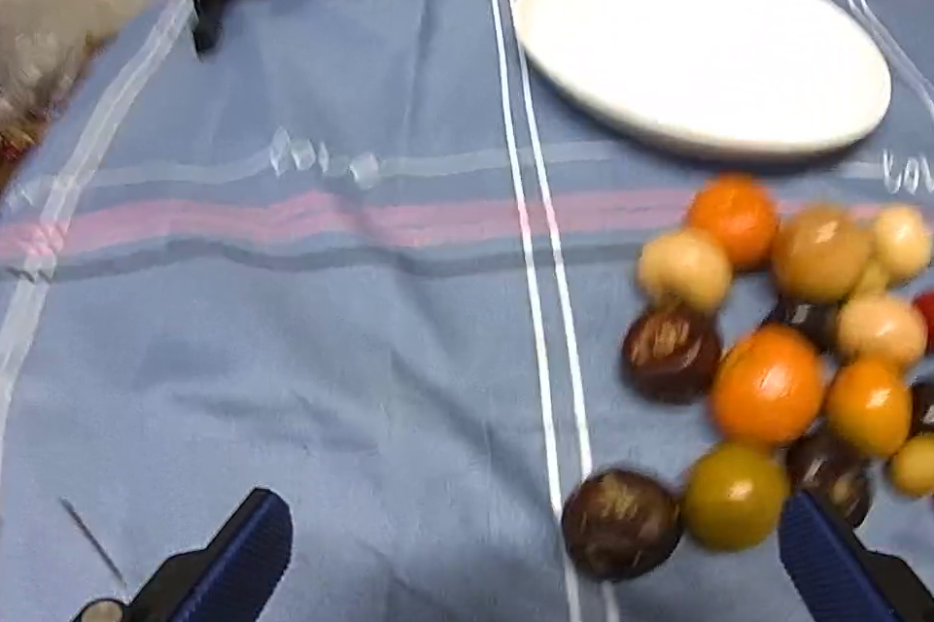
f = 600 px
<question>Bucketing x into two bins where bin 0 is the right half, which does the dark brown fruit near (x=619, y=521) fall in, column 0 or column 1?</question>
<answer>column 0</answer>
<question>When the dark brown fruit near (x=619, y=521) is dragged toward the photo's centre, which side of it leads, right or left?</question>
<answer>left</answer>
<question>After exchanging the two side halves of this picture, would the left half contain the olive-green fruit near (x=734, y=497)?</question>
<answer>yes</answer>
